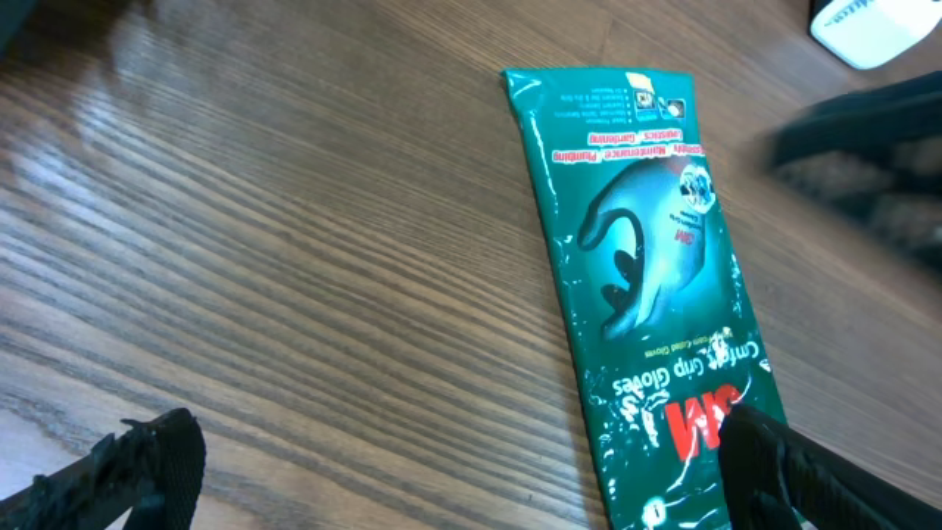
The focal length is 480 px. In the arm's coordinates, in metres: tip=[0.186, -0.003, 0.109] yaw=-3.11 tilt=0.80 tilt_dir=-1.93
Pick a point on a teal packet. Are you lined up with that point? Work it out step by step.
Teal packet: pixel (663, 326)
Where the gripper would land if lowered straight down: (360, 412)
Error right in the picture ≈ 0.162 m
Error up in the picture ≈ 0.047 m
Picture right, in the arm's axes = (cos(yaw), sin(yaw)) = (cos(-3.11), sin(-3.11)) = (-1.000, -0.032)
Picture up, in the arm's axes = (-sin(yaw), cos(yaw)) = (0.032, -1.000)
Move = error right × picture right + error up × picture up = 0.162 × (-1.000, -0.032) + 0.047 × (0.032, -1.000) = (-0.160, -0.052) m
Goal = tip + move = (0.186, -0.003) + (-0.160, -0.052) = (0.026, -0.055) m
Distance to move = √((-0.160)² + (-0.052)²) = 0.168 m
Lined up (within 0.02 m)? 0.168 ≥ 0.02, so no
